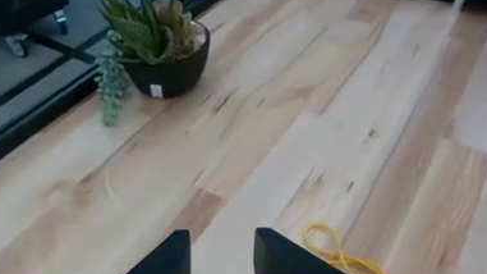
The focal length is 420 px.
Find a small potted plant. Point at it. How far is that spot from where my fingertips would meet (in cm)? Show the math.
Where the fingertips would meet: pixel (226, 248), depth ~ 11.0 cm
Small potted plant: pixel (155, 51), depth ~ 41.6 cm
Forward = object depth - fingertip depth = 41.6 - 11.0 = 30.6 cm
Right of the fingertips ~ -4.3 cm
Down from the fingertips ~ -14.3 cm
Distance = sqrt(forward**2 + right**2 + down**2) = sqrt(30.6**2 + (-4.3)**2 + (-14.3)**2) = 34.0 cm
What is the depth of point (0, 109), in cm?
195.7
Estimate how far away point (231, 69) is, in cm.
50.6
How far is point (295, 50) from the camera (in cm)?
52.5
